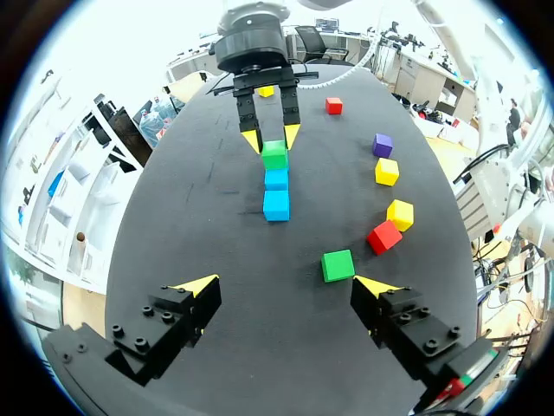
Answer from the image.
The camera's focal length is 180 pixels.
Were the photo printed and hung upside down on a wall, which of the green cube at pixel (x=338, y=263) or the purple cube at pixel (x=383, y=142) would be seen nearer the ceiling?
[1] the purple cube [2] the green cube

[2]

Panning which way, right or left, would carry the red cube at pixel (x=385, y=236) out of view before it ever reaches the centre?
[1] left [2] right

[1]

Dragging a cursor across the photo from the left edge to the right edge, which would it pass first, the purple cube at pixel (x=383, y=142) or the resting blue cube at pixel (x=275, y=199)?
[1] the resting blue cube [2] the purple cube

[1]

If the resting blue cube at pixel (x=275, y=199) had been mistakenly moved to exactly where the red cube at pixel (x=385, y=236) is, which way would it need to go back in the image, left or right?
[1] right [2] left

[2]

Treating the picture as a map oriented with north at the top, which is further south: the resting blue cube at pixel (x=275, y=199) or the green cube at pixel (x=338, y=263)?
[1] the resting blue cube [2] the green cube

[2]

